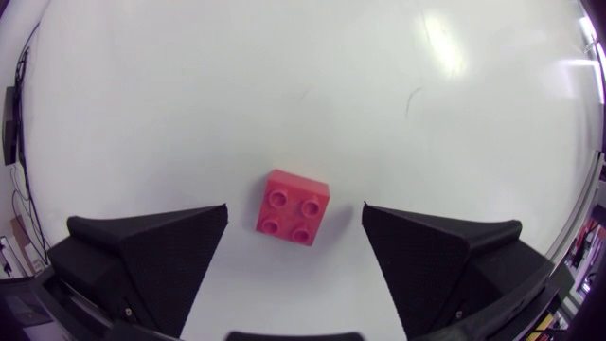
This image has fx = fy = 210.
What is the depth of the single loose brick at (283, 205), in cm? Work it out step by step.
Real size ≈ 3.1 cm
Opposite edges: (262, 199), (322, 217)
Apparent size = sqrt((322 - 262)^2 + (217 - 199)^2) = 63 px
Distance from the camera = focal length * real size / apparent size = 210 * 3.1 / 63 = 10.3 cm
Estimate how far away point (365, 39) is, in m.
0.104
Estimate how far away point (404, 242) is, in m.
0.066
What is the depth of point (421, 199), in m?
0.118
